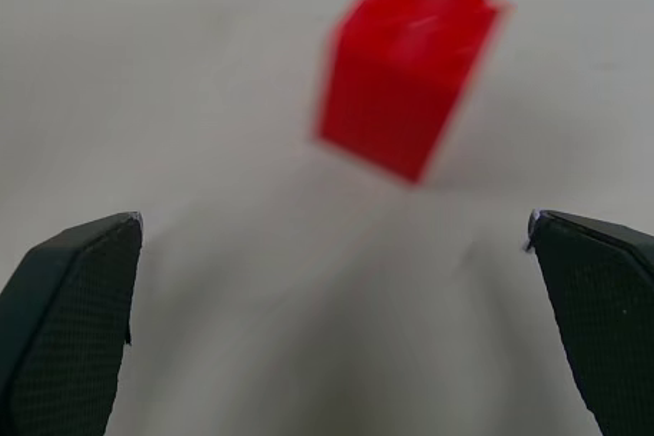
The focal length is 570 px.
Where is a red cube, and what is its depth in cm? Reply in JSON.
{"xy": [408, 45], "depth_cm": 11.3}
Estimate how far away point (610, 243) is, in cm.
7.9
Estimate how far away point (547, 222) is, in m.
0.094
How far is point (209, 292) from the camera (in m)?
0.117
